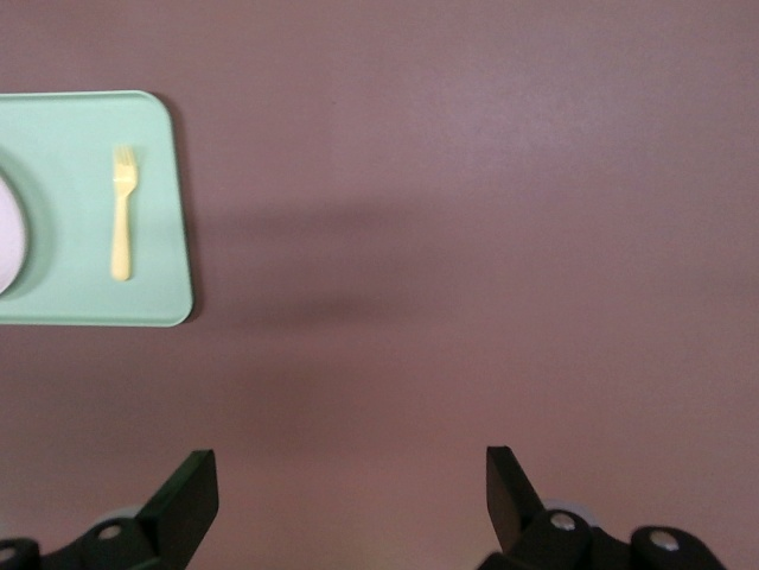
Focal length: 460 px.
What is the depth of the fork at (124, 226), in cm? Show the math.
True span ≈ 15.7 cm
Opposite edges: (123, 280), (126, 145)
Apparent span = √((126 − 123)² + (280 − 145)²) = 135 px
Depth = focal length × true span ÷ apparent span = 460 × 15.7 ÷ 135 = 53.5 cm
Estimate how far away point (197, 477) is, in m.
0.133
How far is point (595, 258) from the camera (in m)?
0.492
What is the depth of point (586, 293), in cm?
50.3
